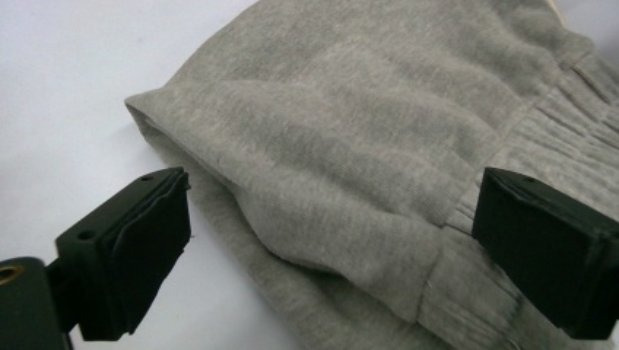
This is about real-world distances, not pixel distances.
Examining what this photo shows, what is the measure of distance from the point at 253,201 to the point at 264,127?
0.025 meters

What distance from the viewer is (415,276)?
84mm

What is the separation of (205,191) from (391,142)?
0.079 metres

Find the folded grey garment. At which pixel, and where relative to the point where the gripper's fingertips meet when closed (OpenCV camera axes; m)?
(380, 131), offset (0.020, -0.025, 0.017)

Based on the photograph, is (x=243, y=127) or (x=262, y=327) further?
(x=262, y=327)

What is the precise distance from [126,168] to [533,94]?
191 millimetres

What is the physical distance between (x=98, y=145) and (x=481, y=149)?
0.176 metres

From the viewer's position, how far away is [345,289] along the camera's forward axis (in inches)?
4.11

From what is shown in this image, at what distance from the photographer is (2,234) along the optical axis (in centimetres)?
14.0

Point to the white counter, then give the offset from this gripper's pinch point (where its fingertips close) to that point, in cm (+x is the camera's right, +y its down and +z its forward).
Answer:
[59, 88], offset (-15.1, -5.7, 6.3)

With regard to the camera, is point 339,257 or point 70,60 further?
point 70,60

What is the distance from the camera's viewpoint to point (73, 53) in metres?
0.189

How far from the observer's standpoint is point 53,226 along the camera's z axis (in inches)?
5.58

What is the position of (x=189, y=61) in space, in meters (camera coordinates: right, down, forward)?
(-0.057, -0.054, 0.150)

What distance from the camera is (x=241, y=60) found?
148 millimetres

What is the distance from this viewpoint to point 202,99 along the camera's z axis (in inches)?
4.42

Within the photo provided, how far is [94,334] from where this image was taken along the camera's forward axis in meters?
0.062

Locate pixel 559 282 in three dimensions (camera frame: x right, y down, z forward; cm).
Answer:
(5.1, 2.2, 6.5)
